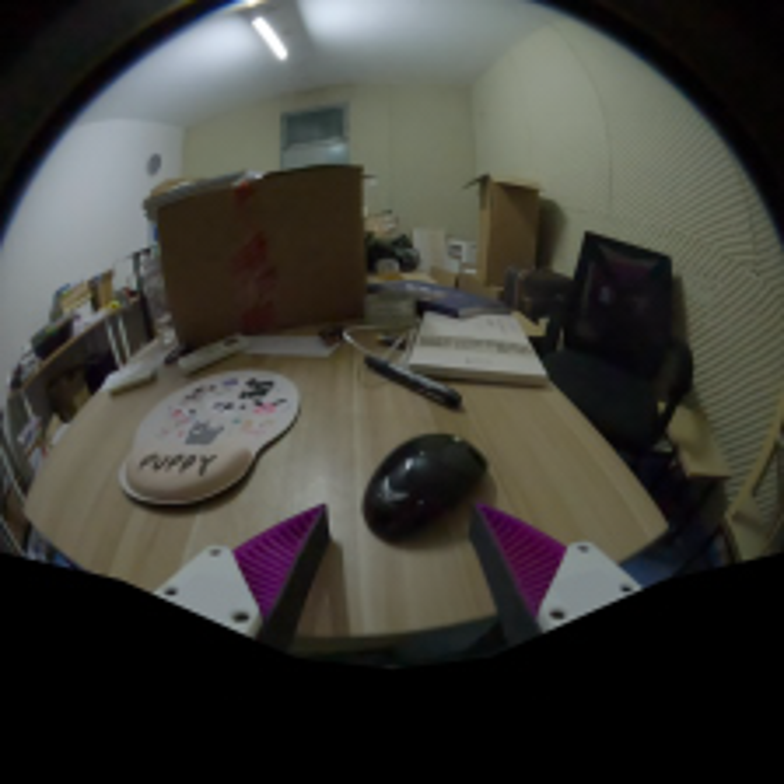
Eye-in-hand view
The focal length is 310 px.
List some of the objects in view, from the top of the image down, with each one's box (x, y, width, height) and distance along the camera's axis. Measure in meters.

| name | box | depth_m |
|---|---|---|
| brown cardboard box | [158, 164, 210, 186] | 0.501 |
| brown cardboard box | [469, 175, 70, 112] | 1.702 |
| black office chair | [542, 231, 151, 231] | 1.012 |
| brown cardboard box | [427, 266, 31, 21] | 2.680 |
| brown cardboard box | [455, 273, 45, 28] | 2.328 |
| white book | [410, 312, 140, 73] | 0.419 |
| black pen | [364, 357, 98, 53] | 0.386 |
| puppy mouse pad | [119, 371, 182, 133] | 0.291 |
| black computer mouse | [364, 434, 122, 105] | 0.200 |

